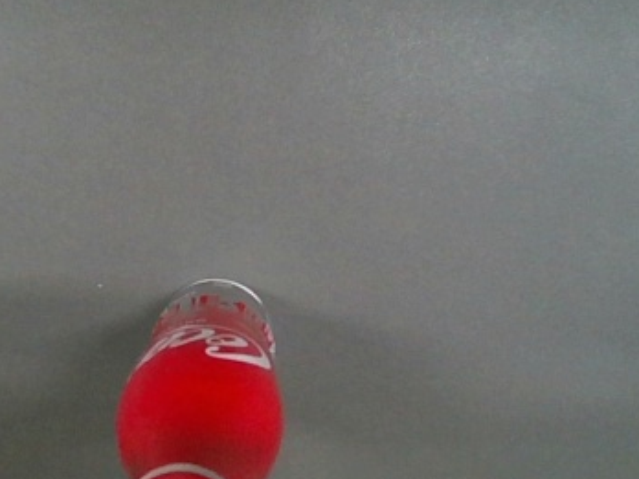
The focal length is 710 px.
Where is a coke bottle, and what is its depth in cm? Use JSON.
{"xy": [202, 402], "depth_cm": 18.8}
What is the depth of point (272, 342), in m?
0.322
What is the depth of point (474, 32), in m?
0.306
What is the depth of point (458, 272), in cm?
32.2
